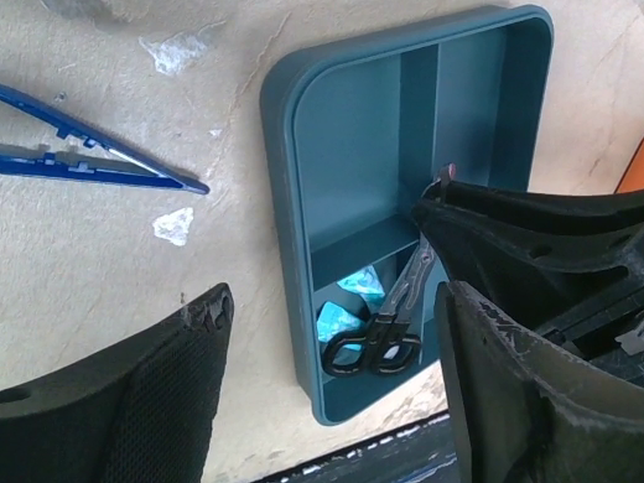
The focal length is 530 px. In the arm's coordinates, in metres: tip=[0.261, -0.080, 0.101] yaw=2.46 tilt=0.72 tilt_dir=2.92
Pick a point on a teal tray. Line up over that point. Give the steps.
Teal tray: pixel (413, 98)
Where the gripper would land: (207, 171)
Offset right in the image ~ 0.100 m
Offset up in the image ~ 0.012 m
Image right, in the arm's axes = (cos(yaw), sin(yaw)) = (cos(2.46), sin(2.46)) = (-0.777, 0.630)
Image up, in the arm's axes = (-sin(yaw), cos(yaw)) = (-0.630, -0.777)
Move = offset right * image right + offset up * image up = 0.100 * (-0.777, 0.630) + 0.012 * (-0.630, -0.777) = (-0.085, 0.054) m
Target = tip + move = (0.261, -0.080) + (-0.085, 0.054) = (0.176, -0.026) m
Distance to move = sqrt((-0.085)**2 + 0.054**2) = 0.101 m
Already lined up (within 0.02 m)? 0.101 >= 0.02, so no
